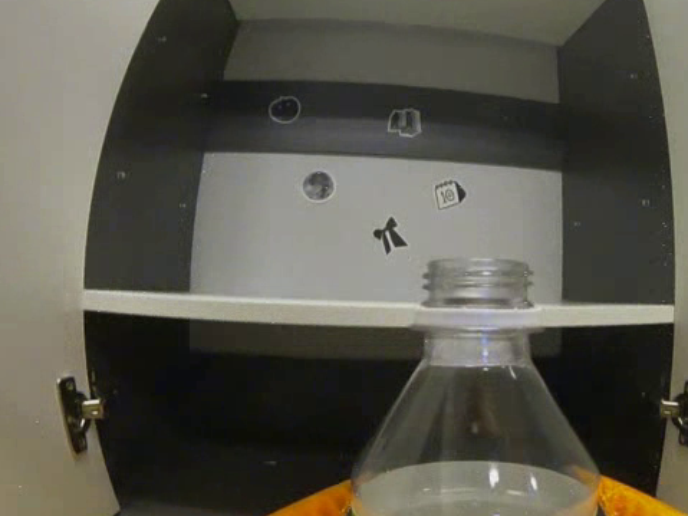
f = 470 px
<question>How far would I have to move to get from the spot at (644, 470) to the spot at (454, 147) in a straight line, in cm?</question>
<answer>47.7 cm</answer>
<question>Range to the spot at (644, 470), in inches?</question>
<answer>12.1 in</answer>
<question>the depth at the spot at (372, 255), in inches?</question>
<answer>22.5 in</answer>
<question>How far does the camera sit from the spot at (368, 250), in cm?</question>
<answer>57.1 cm</answer>
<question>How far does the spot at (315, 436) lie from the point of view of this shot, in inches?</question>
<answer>21.4 in</answer>
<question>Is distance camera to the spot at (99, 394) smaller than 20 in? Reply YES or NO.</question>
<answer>YES</answer>
